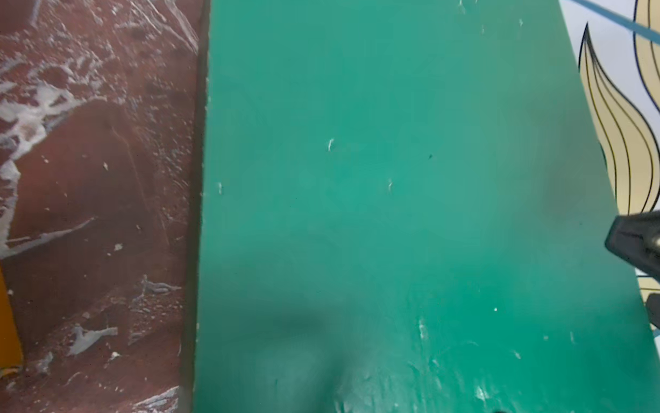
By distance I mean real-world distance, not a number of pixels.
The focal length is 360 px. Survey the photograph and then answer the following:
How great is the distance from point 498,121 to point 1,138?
0.30m

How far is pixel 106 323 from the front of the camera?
200 mm

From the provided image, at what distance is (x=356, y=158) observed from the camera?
16.4 centimetres

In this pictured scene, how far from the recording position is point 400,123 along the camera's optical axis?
0.18 meters

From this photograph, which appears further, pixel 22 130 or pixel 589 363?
pixel 22 130

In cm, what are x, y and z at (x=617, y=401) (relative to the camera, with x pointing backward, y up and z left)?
(-17.4, -8.6, -13.4)

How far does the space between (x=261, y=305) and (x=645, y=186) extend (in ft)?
1.46

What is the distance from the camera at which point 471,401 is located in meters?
0.15

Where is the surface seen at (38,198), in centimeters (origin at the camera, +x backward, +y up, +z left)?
(-20.5, 0.4, 17.4)

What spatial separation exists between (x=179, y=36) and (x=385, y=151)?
0.666 feet

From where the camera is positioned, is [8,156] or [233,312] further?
[8,156]

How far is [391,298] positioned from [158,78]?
8.85 inches

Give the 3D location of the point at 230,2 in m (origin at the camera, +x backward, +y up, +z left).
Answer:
(-0.157, 0.082, 0.043)

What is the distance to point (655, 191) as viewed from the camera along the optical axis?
0.39m

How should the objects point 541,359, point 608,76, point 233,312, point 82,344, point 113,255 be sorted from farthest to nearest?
point 608,76
point 113,255
point 82,344
point 541,359
point 233,312

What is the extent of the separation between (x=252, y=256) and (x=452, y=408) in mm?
96

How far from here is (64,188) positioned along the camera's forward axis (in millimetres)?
213

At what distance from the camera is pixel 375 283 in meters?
0.15

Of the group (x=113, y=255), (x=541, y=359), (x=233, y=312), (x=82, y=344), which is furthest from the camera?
(x=113, y=255)

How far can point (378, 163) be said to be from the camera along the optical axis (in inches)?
6.65

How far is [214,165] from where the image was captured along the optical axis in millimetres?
132

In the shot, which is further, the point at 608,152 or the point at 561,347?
the point at 608,152

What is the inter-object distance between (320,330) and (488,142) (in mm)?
143
